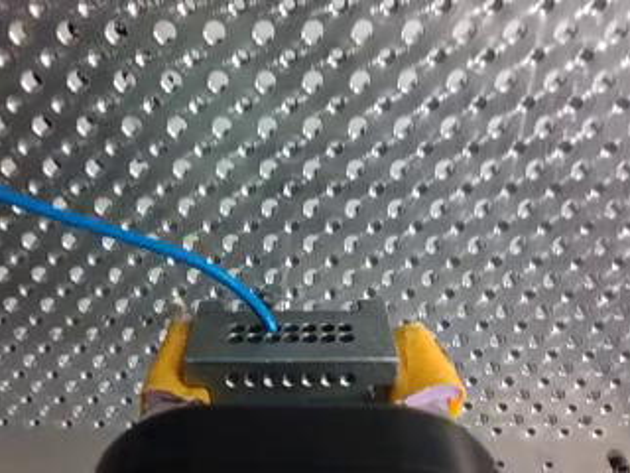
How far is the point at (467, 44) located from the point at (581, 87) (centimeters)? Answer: 5.3 centimeters
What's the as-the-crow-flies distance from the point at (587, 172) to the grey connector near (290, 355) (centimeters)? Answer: 21.2 centimeters
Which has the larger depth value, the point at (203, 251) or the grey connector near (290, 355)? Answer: The point at (203, 251)
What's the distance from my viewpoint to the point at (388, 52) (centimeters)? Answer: 24.8 centimeters
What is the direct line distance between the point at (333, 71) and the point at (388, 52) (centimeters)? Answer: 2.4 centimeters
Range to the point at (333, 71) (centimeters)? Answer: 25.2 centimeters
